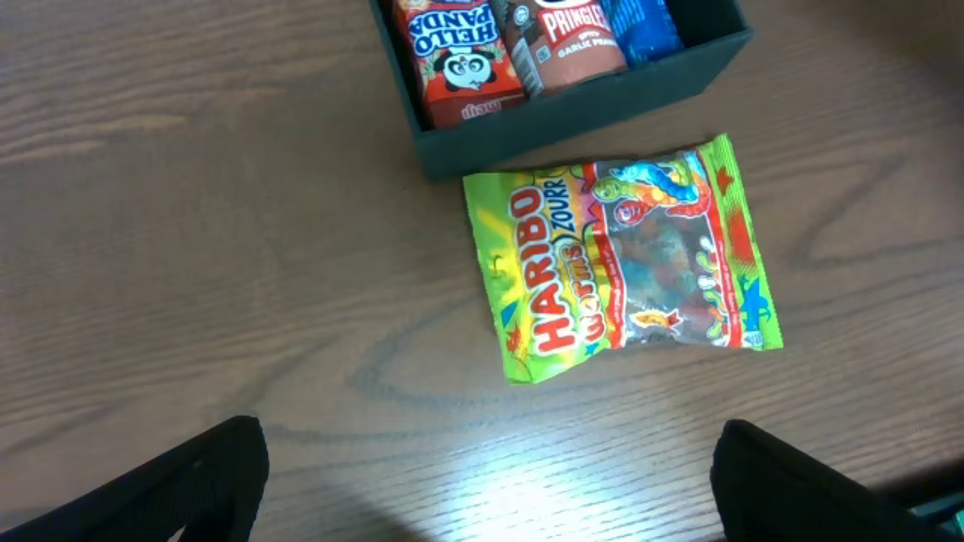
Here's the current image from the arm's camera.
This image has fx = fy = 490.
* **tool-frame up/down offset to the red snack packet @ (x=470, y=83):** 4.4 cm up
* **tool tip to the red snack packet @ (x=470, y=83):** 25.1 cm
